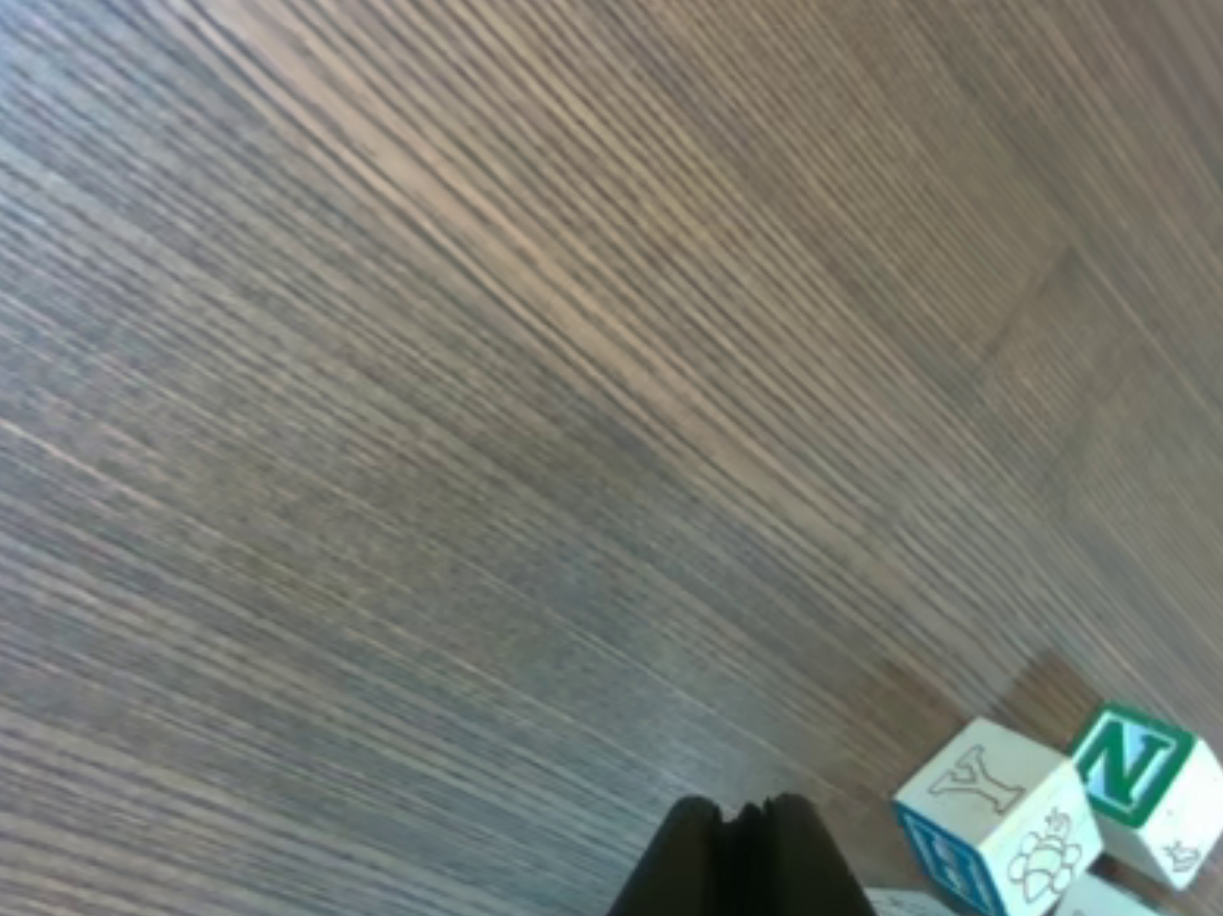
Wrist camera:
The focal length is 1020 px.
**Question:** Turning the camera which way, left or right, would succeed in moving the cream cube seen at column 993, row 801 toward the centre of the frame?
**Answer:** right

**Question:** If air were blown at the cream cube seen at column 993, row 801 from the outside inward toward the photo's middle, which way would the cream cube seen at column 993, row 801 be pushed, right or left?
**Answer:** left

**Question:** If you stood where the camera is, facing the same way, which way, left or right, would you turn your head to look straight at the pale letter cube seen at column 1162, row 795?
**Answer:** right

